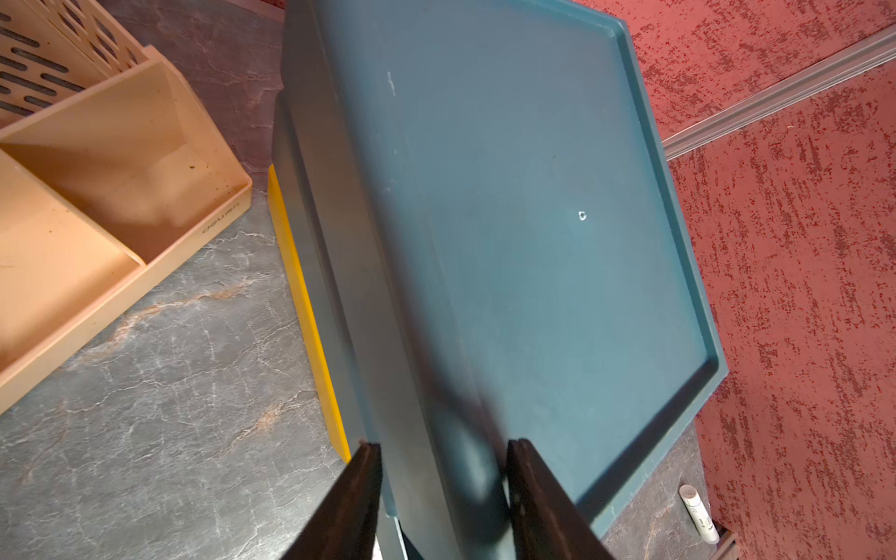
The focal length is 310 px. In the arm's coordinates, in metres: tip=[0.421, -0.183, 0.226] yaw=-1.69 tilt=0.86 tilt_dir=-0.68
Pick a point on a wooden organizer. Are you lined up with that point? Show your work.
Wooden organizer: at (126, 181)
Spot straight below the gripper: (444, 455)
Error right in the picture ≈ -0.142 m
Error up in the picture ≈ 0.141 m
Picture right, in the arm's axes = (cos(yaw), sin(yaw)) = (cos(-1.69), sin(-1.69)) = (-0.119, -0.993)
Picture up, in the arm's axes = (-sin(yaw), cos(yaw)) = (0.993, -0.119)
Move = error right × picture right + error up × picture up = -0.142 × (-0.119, -0.993) + 0.141 × (0.993, -0.119) = (0.157, 0.124) m
Target = tip + move = (0.421, -0.183) + (0.157, 0.124) = (0.578, -0.059) m
Length of the move = √(0.157² + 0.124²) = 0.200 m
Lined up (within 0.02 m)? 0.200 ≥ 0.02, so no
